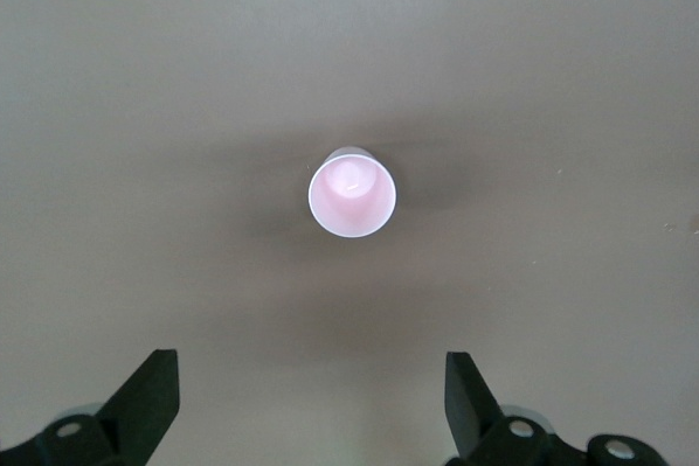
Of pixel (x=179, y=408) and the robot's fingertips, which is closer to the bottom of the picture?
pixel (x=179, y=408)

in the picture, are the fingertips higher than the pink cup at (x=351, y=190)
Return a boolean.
false

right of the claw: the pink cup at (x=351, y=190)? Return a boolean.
true

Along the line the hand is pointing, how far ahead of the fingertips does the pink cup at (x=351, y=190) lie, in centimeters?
31.8 cm

